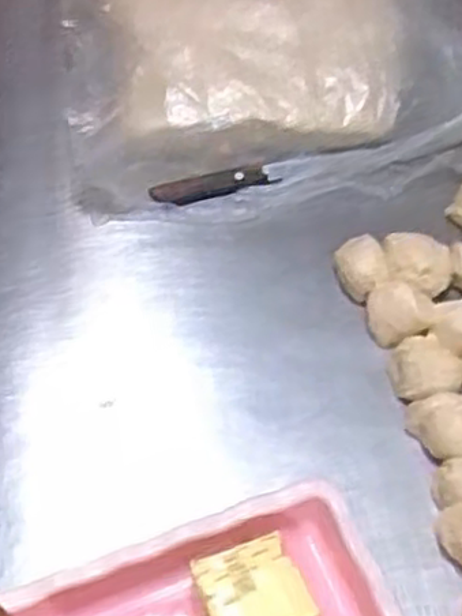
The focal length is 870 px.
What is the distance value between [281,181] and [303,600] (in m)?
0.332

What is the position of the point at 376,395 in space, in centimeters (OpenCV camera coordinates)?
(10.0, 6.0, 61.0)

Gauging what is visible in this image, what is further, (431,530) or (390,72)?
(390,72)

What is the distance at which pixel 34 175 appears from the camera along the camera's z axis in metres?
0.660

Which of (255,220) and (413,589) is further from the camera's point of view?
(255,220)

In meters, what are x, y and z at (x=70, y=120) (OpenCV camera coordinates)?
(-0.121, -0.141, 0.641)

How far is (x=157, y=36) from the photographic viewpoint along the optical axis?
69.3 centimetres

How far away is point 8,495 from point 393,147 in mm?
393

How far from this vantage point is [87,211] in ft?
2.191

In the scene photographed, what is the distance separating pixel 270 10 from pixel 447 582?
0.464 meters

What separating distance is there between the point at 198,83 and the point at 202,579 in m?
0.371

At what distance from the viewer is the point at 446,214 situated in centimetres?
68.5

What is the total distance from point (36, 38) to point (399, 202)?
1.092 ft

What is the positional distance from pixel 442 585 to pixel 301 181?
1.030ft

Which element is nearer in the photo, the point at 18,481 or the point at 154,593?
the point at 154,593

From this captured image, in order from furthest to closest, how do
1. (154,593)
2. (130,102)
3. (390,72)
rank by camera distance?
(390,72) → (130,102) → (154,593)

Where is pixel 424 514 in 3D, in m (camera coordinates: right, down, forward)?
(0.124, 0.132, 0.576)

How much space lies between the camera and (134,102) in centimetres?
64.6

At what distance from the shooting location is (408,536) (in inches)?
22.33

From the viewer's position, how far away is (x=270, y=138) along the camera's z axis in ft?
2.260

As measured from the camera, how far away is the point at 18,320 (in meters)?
0.626

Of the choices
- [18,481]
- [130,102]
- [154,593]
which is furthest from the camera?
[130,102]

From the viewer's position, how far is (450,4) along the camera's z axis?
0.754 meters
